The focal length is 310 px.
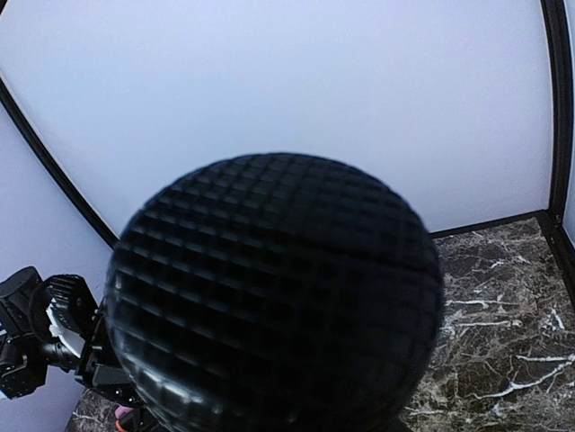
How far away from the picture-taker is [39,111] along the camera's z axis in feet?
2.101

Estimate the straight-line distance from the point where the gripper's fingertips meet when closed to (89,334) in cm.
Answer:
24.3

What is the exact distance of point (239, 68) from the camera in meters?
0.482

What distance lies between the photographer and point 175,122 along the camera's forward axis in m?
0.582

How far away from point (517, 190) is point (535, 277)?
0.184m

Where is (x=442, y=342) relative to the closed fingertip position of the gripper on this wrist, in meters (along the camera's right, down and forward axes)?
(0.252, 0.142, 0.311)

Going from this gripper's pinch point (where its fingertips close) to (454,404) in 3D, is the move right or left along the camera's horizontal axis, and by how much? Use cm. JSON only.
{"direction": "right", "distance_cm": 24.1}

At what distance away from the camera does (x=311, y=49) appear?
1.421ft

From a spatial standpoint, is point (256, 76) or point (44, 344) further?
point (256, 76)

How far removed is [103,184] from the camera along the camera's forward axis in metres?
0.764

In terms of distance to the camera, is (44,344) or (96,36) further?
(96,36)

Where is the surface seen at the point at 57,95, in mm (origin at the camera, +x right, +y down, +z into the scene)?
(-557, -304, 596)

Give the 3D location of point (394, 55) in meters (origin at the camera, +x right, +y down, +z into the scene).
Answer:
(0.176, -0.246, 0.404)

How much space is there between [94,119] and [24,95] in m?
0.299

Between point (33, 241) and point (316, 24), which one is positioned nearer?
point (316, 24)

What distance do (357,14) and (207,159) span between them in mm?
403

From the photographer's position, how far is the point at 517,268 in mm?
418

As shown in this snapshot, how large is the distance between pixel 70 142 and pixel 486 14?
3.141 feet

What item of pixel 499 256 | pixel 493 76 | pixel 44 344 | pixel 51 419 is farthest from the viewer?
pixel 51 419

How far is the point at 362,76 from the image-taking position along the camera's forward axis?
17.38 inches

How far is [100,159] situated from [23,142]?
30.4 cm

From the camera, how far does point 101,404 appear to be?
590 mm

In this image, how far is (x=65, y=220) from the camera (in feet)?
2.584

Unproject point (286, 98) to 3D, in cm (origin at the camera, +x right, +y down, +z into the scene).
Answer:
(1.2, -20.1, 49.9)

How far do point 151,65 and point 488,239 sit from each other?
72.5 centimetres

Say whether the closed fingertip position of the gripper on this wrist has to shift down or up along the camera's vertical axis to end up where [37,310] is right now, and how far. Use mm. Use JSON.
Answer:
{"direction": "down", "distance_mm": 42}

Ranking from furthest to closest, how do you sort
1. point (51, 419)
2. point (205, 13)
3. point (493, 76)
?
point (51, 419), point (205, 13), point (493, 76)
